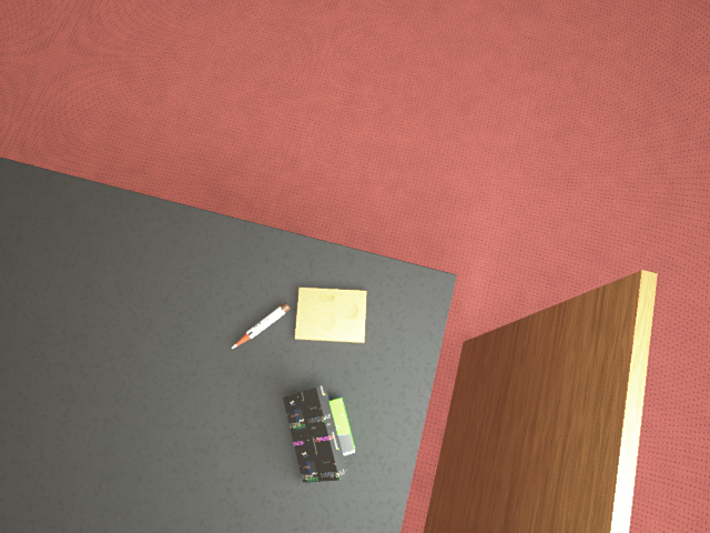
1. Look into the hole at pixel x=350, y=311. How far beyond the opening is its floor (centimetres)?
0.9
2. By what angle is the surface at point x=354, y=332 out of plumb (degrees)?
90
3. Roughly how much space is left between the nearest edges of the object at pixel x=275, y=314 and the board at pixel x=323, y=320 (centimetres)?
1.2
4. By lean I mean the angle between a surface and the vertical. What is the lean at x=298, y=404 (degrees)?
41
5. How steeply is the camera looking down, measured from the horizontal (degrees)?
76
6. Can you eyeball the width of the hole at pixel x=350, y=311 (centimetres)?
2.8
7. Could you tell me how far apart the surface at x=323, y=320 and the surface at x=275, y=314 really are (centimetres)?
8.2
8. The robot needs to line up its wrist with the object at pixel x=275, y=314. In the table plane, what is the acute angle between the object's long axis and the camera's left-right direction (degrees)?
38
